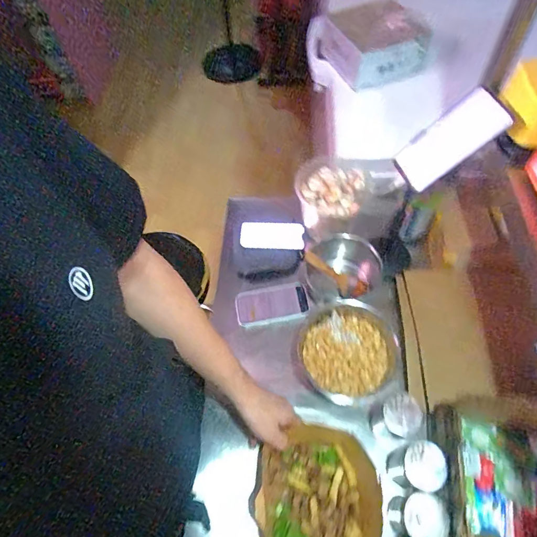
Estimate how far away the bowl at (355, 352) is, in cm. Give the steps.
Edges: (348, 299), (348, 407)
Actual span across the line of sight ≈ 20.3 cm
Apparent span = 407 - 299 = 108 px
Focal length ≈ 390 px
Depth = focal length · actual span / apparent span = 390 · 20.3 / 108 = 73.3 cm
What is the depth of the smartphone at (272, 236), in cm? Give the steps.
Edges: (239, 234), (302, 236)
Actual span across the line of sight ≈ 14.6 cm
Apparent span = √((302 - 239)² + (236 - 234)²) = 63 px
Depth = focal length · actual span / apparent span = 390 · 14.6 / 63 = 90.4 cm
